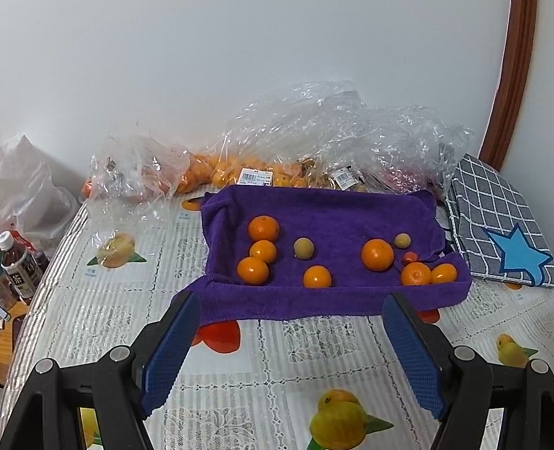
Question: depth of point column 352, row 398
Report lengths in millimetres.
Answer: Roughly 232 mm

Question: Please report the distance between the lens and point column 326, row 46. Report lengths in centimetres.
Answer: Roughly 47.8 cm

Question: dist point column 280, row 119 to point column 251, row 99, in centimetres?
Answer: Roughly 7.4 cm

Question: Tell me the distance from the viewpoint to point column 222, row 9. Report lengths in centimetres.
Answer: Roughly 41.3 cm

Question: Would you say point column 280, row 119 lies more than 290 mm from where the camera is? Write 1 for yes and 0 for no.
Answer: 1

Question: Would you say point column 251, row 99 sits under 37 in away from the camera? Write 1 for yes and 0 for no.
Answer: 1

